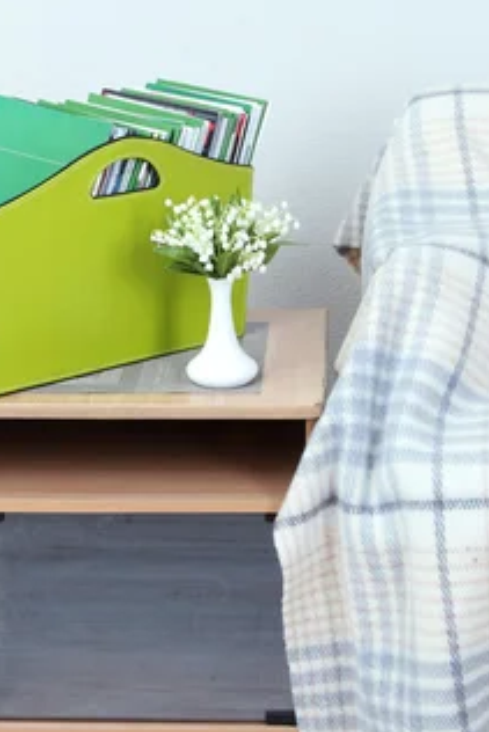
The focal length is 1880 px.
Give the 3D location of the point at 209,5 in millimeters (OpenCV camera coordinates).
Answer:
(-45, -466, 2412)

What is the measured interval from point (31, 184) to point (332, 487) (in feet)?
1.64

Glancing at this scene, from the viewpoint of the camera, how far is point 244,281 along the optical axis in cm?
208

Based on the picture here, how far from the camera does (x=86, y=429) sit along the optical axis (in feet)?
7.00

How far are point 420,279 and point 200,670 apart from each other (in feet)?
1.55

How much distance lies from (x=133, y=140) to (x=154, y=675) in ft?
1.85

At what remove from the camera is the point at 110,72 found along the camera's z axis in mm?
2440

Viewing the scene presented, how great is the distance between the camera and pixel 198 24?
242cm

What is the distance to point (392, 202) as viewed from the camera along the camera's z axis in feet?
7.07

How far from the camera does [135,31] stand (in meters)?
2.42

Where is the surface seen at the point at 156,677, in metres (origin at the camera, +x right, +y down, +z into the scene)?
(-0.09, 0.33, 2.00)

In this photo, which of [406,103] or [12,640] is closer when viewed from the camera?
[12,640]

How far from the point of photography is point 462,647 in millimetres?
1824

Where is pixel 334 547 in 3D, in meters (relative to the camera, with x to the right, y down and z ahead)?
(0.09, 0.18, 1.89)

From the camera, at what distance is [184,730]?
200cm

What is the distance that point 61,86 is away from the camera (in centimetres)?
245

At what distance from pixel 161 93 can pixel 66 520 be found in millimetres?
522

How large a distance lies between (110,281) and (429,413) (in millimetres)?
369

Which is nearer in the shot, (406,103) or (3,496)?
(3,496)

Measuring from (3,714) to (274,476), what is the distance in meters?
0.38

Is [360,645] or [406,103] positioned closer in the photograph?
[360,645]
